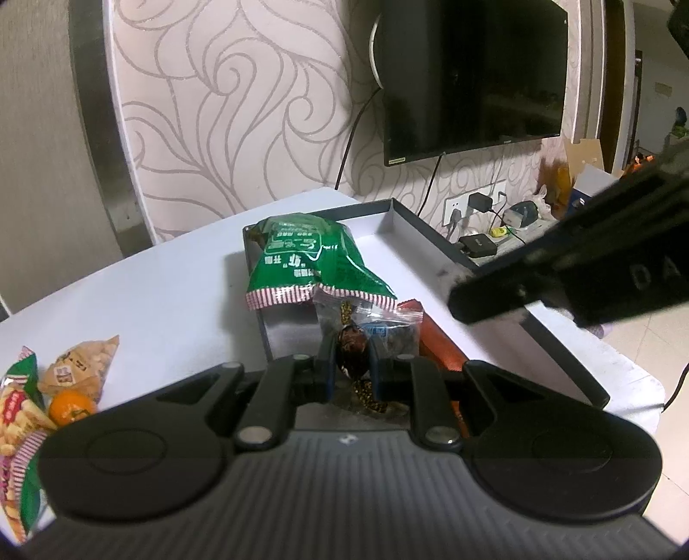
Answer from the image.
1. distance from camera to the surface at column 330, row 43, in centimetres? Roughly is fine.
47
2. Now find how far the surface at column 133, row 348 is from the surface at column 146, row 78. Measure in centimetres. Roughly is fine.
39
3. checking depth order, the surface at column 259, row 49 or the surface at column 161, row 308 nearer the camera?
surface at column 161, row 308
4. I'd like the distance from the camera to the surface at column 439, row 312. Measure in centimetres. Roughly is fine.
25
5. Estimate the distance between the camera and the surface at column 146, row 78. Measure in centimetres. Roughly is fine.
34
